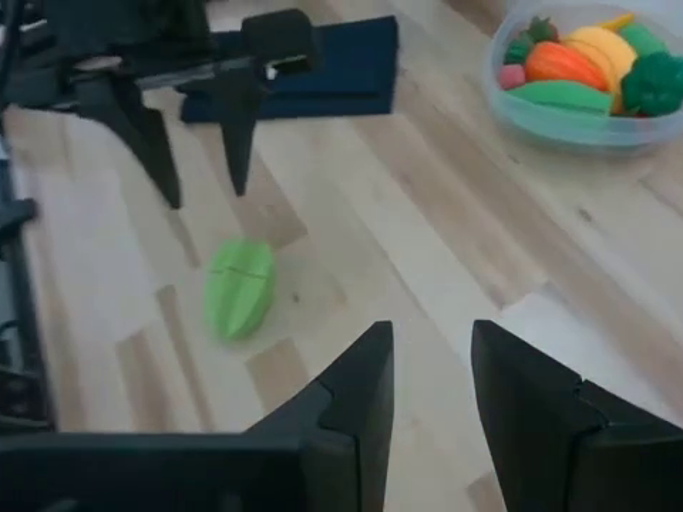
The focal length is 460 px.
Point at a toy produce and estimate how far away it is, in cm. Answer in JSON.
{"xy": [554, 63], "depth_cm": 38.5}
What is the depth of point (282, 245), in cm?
38.8
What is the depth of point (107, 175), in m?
0.463
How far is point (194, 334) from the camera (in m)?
0.360
